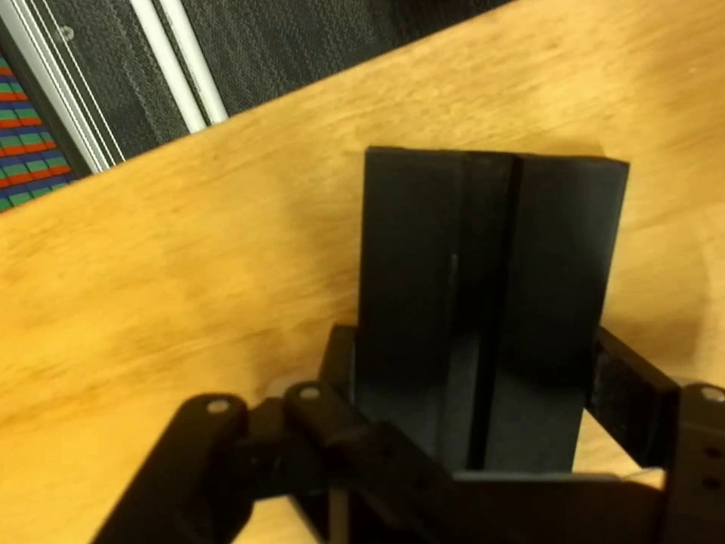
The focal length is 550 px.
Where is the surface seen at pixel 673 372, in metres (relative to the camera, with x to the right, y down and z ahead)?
(0.092, 0.030, 0.163)

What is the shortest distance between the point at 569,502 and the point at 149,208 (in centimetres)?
13.5

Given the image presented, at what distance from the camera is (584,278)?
138mm

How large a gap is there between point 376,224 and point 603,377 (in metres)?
0.074

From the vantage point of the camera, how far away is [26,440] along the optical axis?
19.5 cm

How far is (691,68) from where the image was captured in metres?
0.138

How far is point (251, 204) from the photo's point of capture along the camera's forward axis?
6.32 inches

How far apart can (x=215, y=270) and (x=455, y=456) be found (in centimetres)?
8.9

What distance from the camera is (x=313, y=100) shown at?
0.150 m

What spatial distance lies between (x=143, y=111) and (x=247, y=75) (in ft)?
0.683

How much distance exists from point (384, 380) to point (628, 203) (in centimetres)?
8.2

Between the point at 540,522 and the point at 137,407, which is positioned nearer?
the point at 540,522

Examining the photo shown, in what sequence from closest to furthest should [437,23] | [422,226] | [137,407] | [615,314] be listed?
[422,226]
[615,314]
[137,407]
[437,23]

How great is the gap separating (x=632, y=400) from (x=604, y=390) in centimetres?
1.4

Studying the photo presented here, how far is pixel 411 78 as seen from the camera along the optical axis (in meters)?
0.145

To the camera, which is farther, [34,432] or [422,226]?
[34,432]

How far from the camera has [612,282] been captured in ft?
0.513

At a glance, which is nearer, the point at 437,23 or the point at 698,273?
the point at 698,273

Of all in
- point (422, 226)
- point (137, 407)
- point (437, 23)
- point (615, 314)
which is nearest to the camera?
point (422, 226)

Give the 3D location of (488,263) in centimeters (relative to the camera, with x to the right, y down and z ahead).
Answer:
(3.2, -0.2, 14.1)

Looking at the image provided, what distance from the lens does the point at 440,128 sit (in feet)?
0.486

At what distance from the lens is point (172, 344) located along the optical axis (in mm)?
177

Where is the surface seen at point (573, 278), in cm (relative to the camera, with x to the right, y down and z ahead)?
(5.3, 0.2, 13.8)
